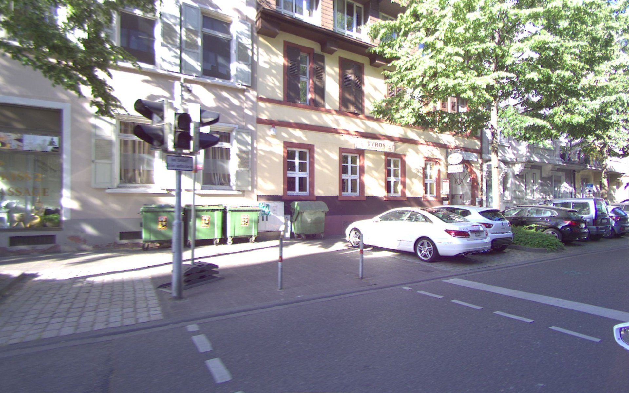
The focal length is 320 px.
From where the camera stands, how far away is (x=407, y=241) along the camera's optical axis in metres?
9.07

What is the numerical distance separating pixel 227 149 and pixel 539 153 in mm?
21498

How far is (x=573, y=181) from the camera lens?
27117 millimetres

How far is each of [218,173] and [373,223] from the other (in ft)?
19.7

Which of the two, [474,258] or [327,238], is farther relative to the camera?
[327,238]

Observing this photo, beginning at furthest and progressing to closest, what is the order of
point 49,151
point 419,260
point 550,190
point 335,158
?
point 550,190, point 335,158, point 49,151, point 419,260

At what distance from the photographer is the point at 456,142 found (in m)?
19.0

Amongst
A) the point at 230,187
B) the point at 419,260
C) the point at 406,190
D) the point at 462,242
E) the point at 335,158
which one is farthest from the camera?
the point at 406,190

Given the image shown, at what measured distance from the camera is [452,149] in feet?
60.7

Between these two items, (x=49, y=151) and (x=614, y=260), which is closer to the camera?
(x=614, y=260)

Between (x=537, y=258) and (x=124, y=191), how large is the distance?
12468 millimetres

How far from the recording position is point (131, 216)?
10313 millimetres

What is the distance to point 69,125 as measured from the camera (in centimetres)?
952

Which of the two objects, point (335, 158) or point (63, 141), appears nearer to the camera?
point (63, 141)

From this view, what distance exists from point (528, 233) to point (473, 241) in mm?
4846

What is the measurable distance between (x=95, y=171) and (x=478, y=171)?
1965cm

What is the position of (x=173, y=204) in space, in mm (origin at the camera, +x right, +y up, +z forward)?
(-4873, -179, 10925)

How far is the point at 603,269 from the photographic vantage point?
762 cm

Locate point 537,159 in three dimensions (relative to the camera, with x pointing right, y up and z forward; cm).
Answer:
(1515, 259, 2219)

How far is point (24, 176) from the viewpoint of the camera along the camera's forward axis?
9.06 metres

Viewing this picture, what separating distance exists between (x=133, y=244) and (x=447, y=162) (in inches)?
630

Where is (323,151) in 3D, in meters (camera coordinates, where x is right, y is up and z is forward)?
(0.31, 2.02, 14.15)

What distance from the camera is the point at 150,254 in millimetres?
9214
